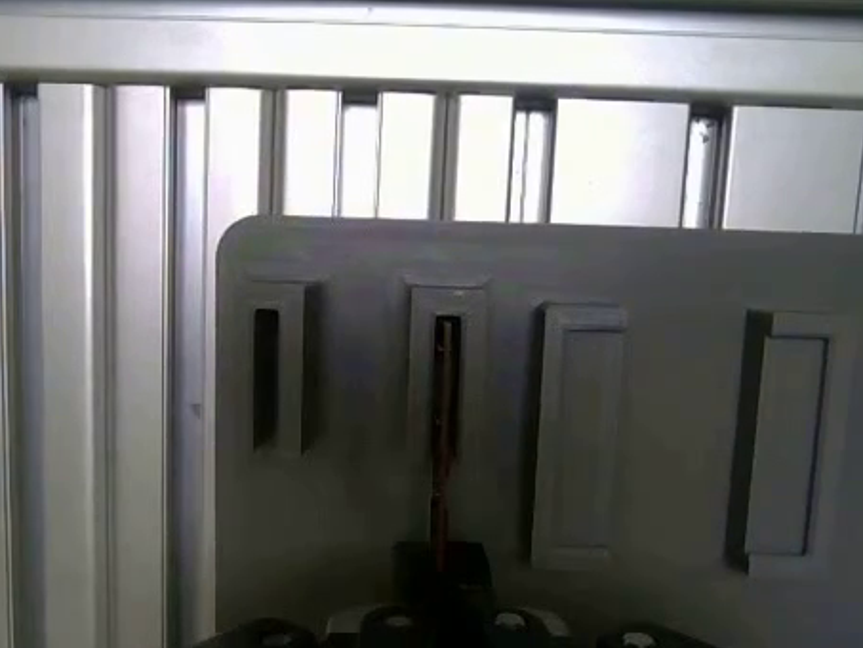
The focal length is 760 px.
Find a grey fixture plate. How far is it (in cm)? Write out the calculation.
Pixel: (694, 405)
Opposite edges: (597, 625), (610, 229)
Span in pixels = √((610 − 597)² + (625 − 229)²) = 396 px
Actual span ≈ 9.0 cm
Depth = focal length × actual span ÷ span in pixels = 760 × 9.0 ÷ 396 = 17.3 cm
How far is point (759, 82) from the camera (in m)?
0.165
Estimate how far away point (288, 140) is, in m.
0.172
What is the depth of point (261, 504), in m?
0.174
